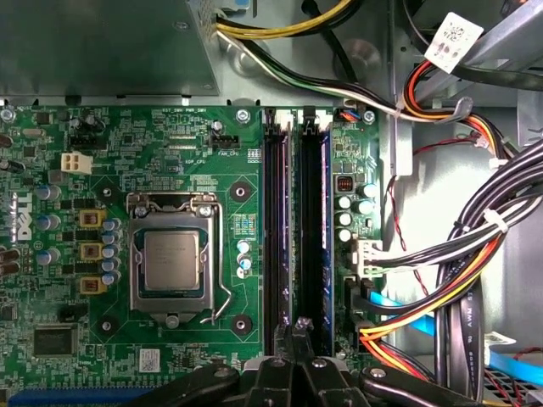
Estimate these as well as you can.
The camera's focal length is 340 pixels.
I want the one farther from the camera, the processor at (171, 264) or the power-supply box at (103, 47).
the processor
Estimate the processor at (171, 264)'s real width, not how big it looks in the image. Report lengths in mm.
31 mm
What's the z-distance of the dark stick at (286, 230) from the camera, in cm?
18.6 cm
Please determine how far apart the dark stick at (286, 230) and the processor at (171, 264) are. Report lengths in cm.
6.6 cm
